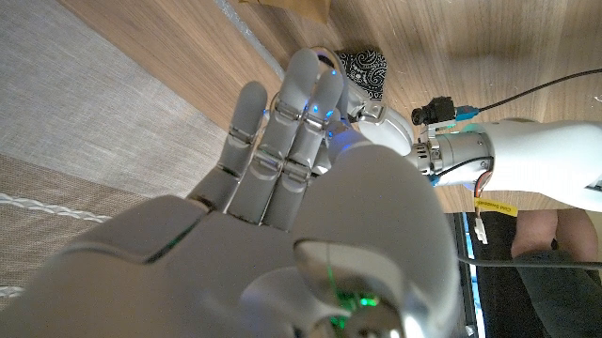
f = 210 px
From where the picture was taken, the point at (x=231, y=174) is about 10.4 cm away.
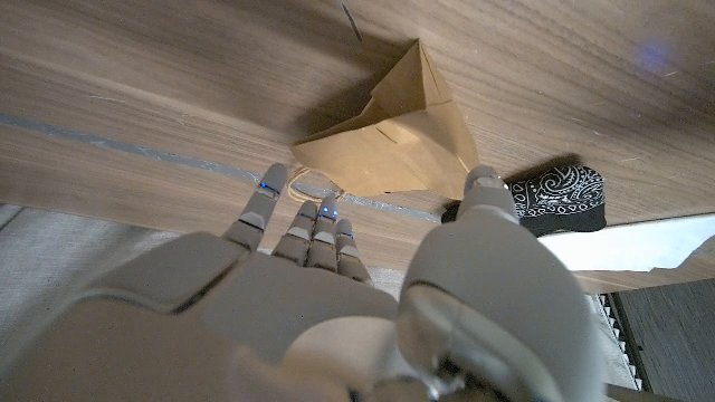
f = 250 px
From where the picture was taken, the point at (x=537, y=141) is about 22.7 cm away.
